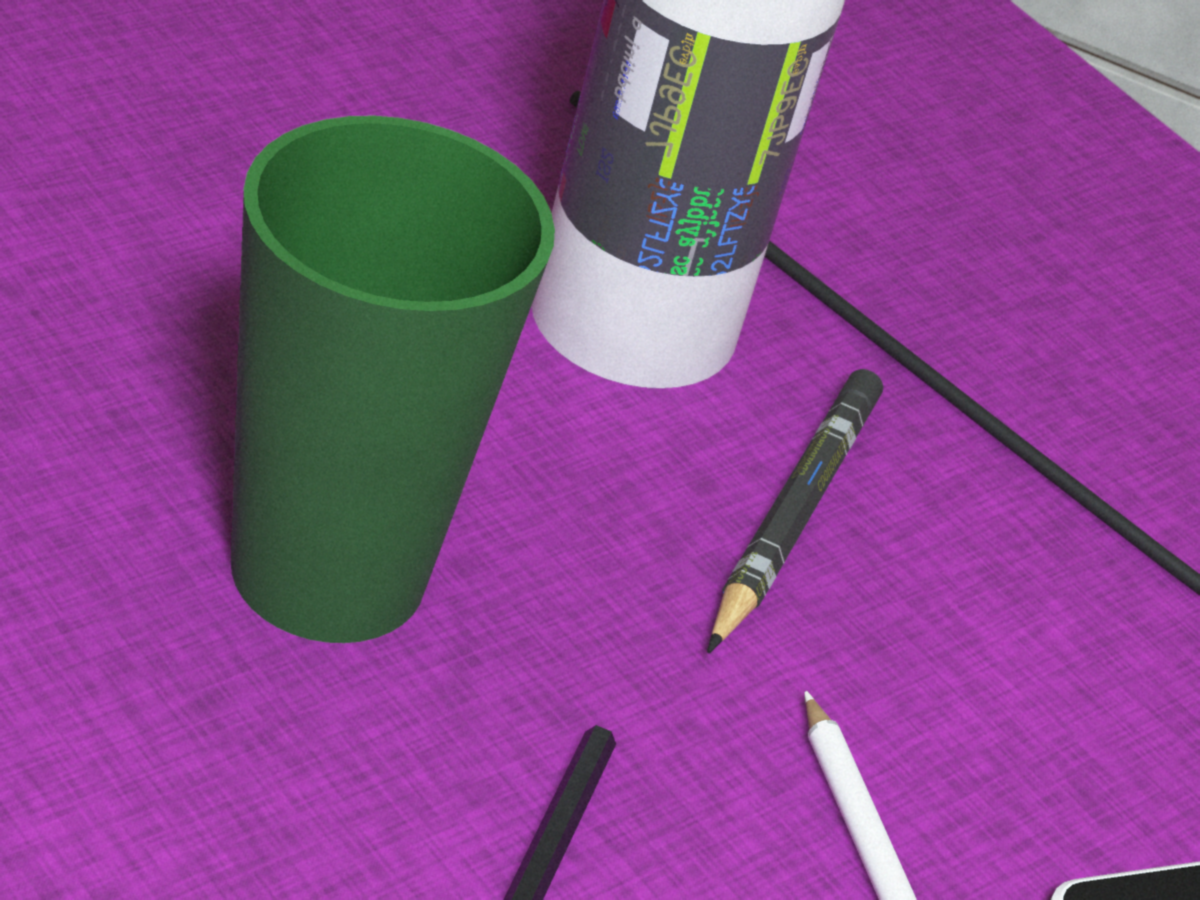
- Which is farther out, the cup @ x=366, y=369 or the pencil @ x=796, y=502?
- The pencil
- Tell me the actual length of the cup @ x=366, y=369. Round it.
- 13 cm
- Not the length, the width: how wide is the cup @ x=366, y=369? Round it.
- 6 cm
